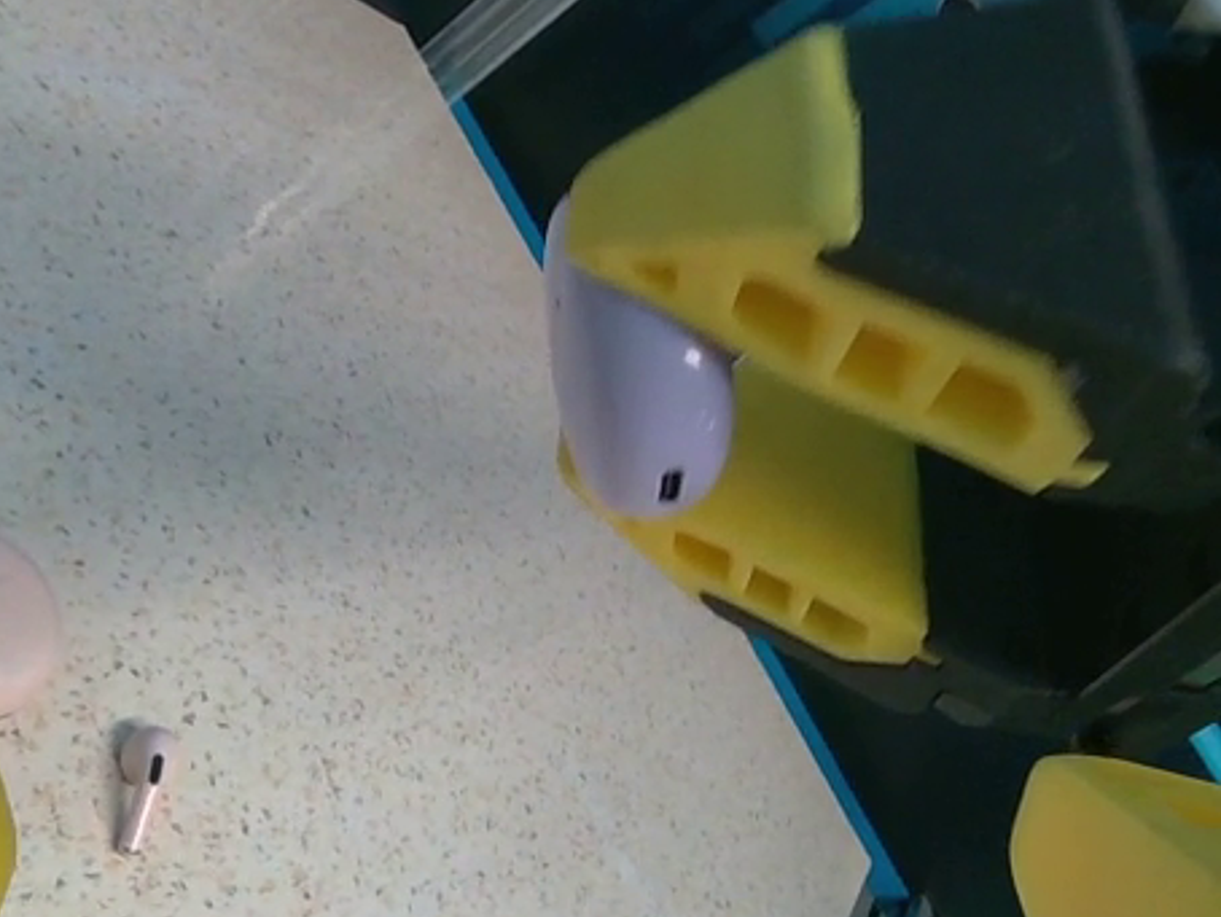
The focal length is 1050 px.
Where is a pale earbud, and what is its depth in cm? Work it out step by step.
Pixel: (151, 748)
Opposite edges: (145, 833), (148, 728)
Size in the image = sqrt((148 - 145)**2 + (833 - 728)**2) = 105 px
True size ~ 2.6 cm
Depth = focal length * true size / size in the image = 1050 * 2.6 / 105 = 26.0 cm
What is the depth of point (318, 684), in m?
0.352
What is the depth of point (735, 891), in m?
0.502
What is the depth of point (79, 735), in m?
0.270
